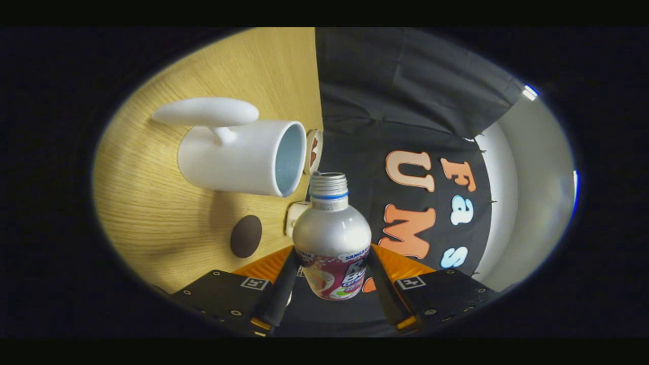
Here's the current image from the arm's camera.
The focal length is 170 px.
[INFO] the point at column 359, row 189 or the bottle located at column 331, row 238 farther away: the point at column 359, row 189
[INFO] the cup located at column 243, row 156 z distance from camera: 10 centimetres
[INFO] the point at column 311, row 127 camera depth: 53 centimetres
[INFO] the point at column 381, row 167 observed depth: 82 centimetres
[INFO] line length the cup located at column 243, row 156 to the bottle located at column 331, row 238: 8 centimetres
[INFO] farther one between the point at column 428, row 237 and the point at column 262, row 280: the point at column 428, row 237
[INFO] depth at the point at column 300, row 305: 70 centimetres
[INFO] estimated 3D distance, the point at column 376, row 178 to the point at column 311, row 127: 45 centimetres
